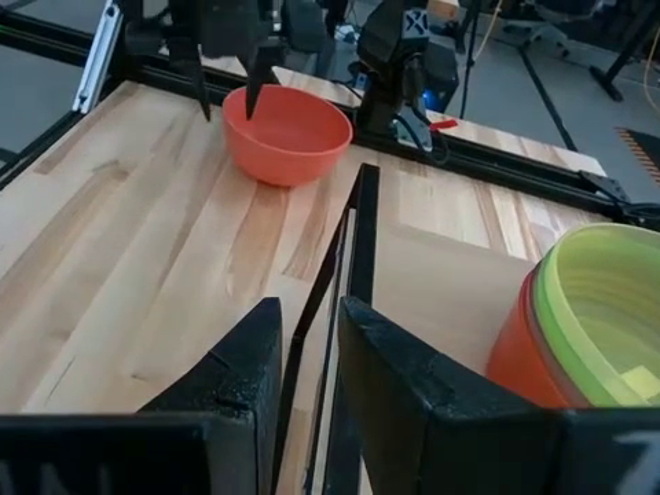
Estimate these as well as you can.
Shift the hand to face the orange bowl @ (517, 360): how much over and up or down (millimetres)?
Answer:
Right: 87 millimeters / down: 52 millimeters
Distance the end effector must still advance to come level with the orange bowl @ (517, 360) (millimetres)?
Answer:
About 58 millimeters
